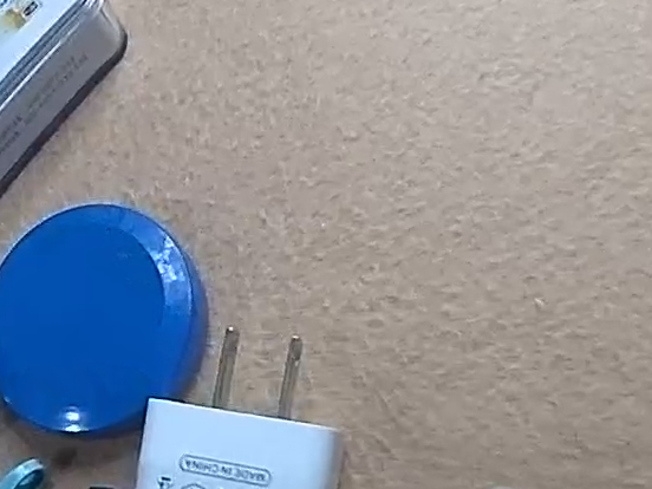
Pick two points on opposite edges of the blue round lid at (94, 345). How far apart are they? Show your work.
Physical span: about 4.9 cm
Opposite edges: (94, 204), (94, 434)
Apparent span = 434 - 204 = 230 px
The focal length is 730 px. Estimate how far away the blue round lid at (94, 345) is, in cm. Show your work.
Distance = focal length * physical span / apparent span = 730 * 4.9 / 230 = 15.6 cm
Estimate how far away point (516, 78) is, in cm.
16.0
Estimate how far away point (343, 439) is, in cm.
14.6
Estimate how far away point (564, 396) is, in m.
0.141
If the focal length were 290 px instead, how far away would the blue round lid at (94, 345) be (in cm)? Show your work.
Distance = focal length * physical span / apparent span = 290 * 4.9 / 230 = 6.2 cm
